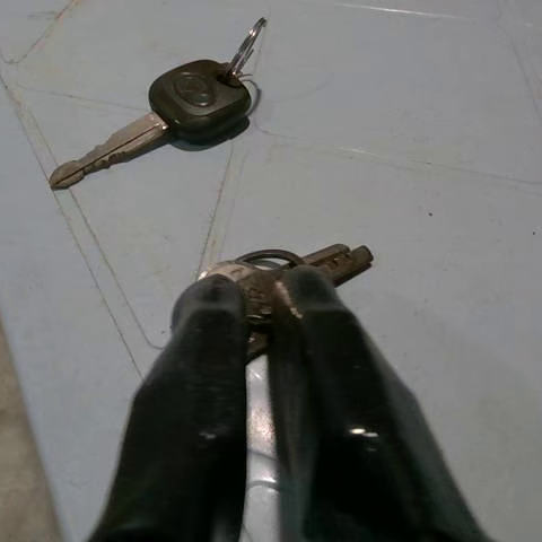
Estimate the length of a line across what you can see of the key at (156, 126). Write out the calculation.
Real size ~ 7.2 cm
Endpoints: (51, 187), (238, 80)
Size in pixels = sqrt((238 - 51)**2 + (187 - 80)**2) = 215 px
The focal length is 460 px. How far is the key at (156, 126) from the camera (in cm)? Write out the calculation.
Depth = focal length * real size / size in pixels = 460 * 7.2 / 215 = 15.4 cm
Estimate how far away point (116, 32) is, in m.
0.210
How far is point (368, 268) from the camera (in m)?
0.123
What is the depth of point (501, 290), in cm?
11.5
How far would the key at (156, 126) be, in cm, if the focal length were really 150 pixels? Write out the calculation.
Depth = focal length * real size / size in pixels = 150 * 7.2 / 215 = 5.0 cm
